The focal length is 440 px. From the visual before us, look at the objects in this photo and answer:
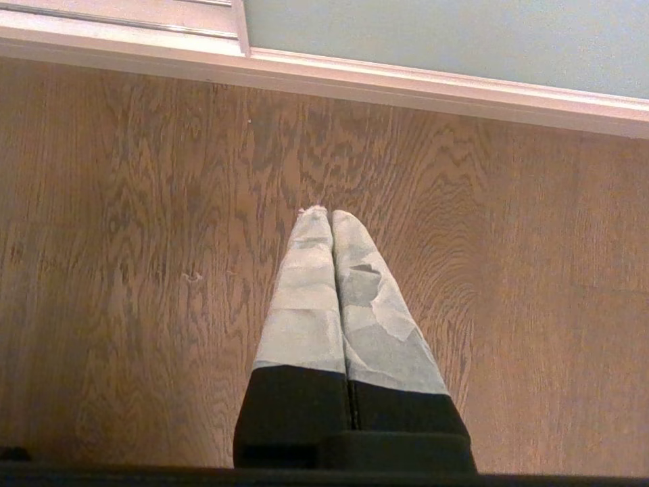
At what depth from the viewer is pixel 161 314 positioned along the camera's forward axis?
54.9 cm

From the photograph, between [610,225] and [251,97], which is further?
[610,225]

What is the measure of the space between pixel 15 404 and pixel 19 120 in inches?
14.56

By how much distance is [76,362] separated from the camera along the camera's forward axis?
0.533 metres

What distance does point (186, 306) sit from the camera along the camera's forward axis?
21.80 inches

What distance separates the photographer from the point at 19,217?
1.750 ft

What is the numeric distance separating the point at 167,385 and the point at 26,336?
0.194m

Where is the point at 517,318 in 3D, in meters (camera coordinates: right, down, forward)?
(0.258, 0.102, 0.611)

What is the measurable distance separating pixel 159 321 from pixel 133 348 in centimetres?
4.8

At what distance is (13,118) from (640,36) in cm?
71.5

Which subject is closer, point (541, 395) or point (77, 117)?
point (77, 117)

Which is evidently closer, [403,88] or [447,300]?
[403,88]

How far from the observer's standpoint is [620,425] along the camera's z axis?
628 millimetres

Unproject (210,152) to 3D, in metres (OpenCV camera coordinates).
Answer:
(-0.153, -0.121, 0.568)

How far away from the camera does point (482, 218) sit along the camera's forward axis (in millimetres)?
608

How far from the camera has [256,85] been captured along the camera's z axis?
0.572 meters

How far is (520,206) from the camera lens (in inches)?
24.25
